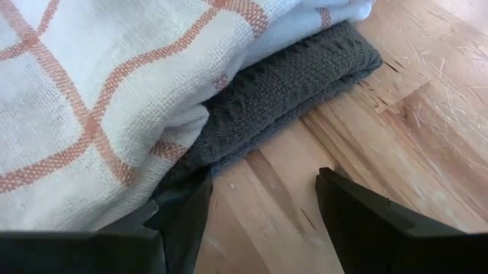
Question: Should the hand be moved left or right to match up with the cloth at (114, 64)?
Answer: left

